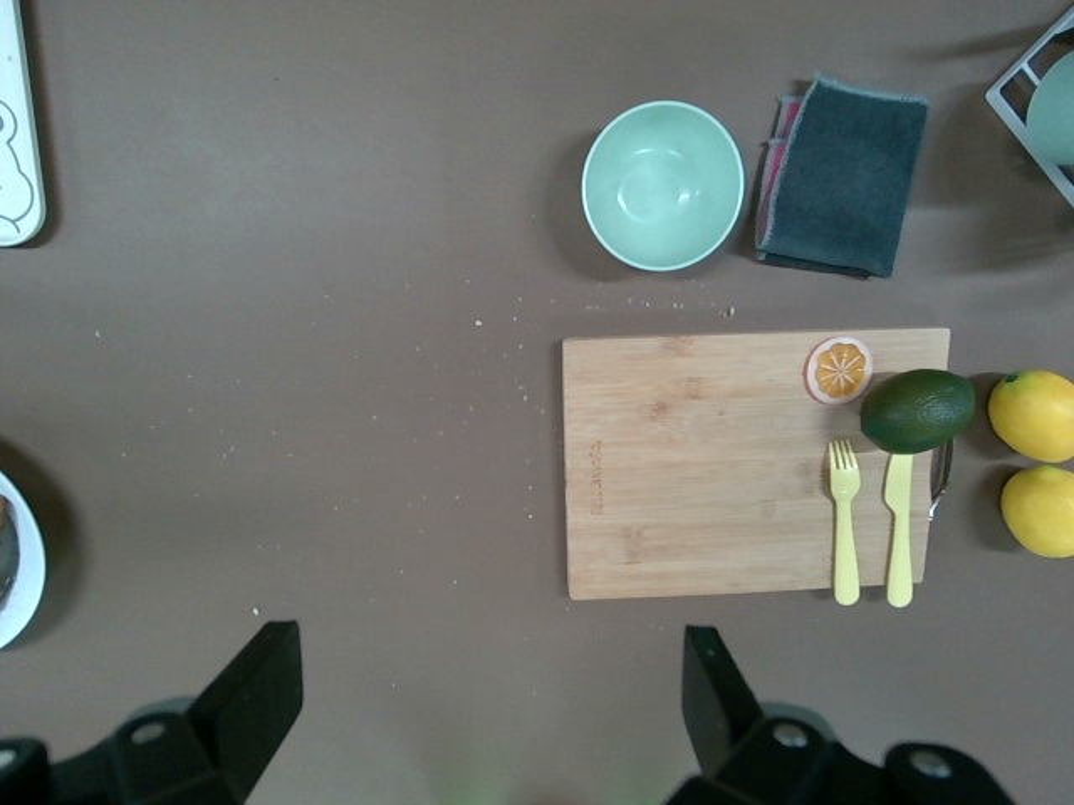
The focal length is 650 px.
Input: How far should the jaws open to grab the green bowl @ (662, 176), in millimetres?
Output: 118 mm
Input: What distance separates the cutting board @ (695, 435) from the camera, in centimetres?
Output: 56 cm
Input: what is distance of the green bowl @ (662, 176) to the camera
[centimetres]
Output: 51 cm
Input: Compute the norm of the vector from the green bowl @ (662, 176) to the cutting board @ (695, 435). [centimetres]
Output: 21 cm
